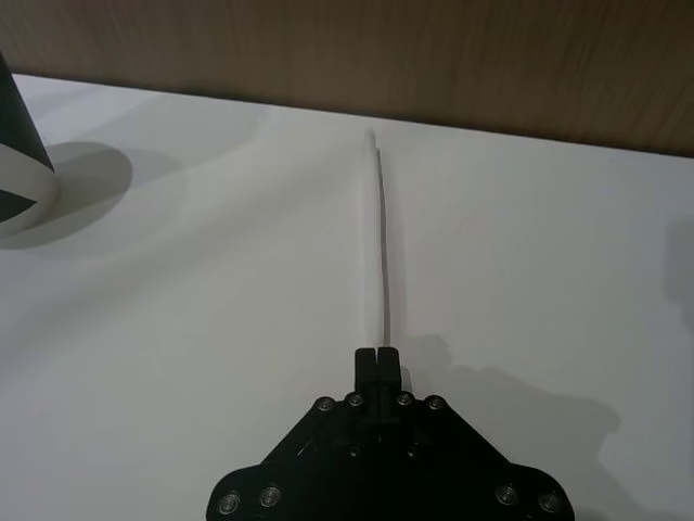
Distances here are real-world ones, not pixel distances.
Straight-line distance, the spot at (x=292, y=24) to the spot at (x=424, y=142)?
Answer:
Around 117 millimetres, point to point.
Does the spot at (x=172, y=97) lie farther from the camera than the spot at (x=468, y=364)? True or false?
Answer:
true
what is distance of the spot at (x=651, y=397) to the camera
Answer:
About 183 millimetres.
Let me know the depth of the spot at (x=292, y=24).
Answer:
Maybe 277 millimetres.
